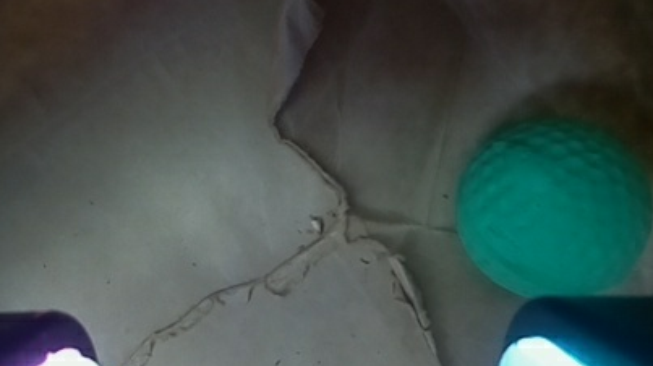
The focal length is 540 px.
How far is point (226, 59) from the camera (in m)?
0.137
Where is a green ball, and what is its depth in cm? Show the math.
Position in the image: (554, 211)
Edge pixels: (457, 208), (652, 208)
Size in the image = 652 - 457 = 195 px
Real size ~ 3.8 cm
Depth = focal length * real size / size in the image = 540 * 3.8 / 195 = 10.5 cm
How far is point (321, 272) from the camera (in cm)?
13.6
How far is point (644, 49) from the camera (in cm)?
11.1
